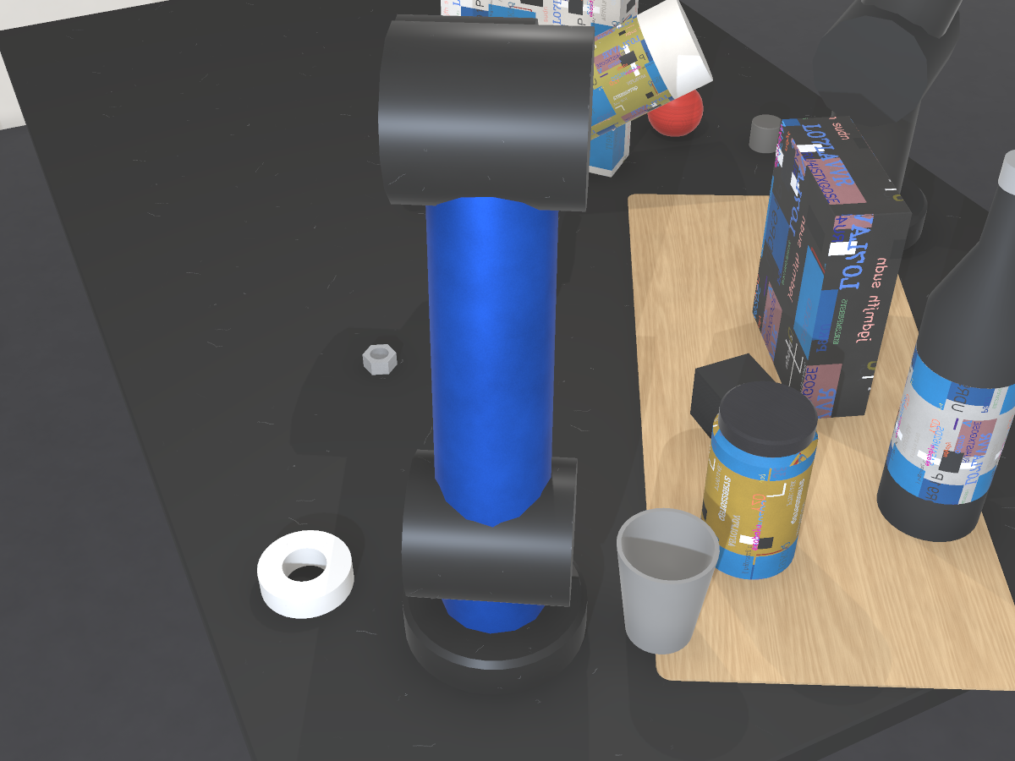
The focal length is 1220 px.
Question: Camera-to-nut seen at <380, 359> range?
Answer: 107.0 cm

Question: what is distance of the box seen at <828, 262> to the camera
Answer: 92.0 cm

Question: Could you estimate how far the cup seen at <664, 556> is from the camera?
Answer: 84.7 cm

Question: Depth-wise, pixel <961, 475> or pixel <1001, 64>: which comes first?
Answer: pixel <961, 475>

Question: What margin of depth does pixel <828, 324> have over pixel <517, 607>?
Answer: 15.7 cm

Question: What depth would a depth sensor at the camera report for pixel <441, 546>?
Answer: 75.6 cm

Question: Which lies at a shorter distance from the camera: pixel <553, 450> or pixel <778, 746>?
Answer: pixel <778, 746>

